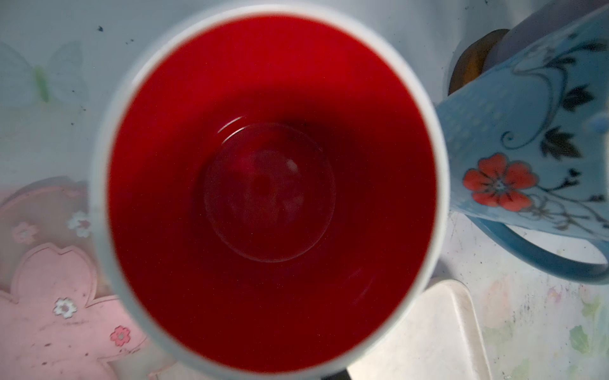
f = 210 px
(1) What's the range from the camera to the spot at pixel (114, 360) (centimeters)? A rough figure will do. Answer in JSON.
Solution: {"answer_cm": 12}
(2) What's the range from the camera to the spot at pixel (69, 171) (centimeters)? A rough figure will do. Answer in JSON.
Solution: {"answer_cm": 11}
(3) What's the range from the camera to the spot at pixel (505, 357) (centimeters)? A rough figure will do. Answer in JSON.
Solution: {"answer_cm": 23}
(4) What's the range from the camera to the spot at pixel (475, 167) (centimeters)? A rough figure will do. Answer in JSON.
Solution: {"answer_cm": 10}
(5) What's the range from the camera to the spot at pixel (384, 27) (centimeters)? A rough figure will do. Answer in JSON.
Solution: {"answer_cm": 16}
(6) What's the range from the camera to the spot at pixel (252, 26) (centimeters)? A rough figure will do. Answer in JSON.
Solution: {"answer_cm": 5}
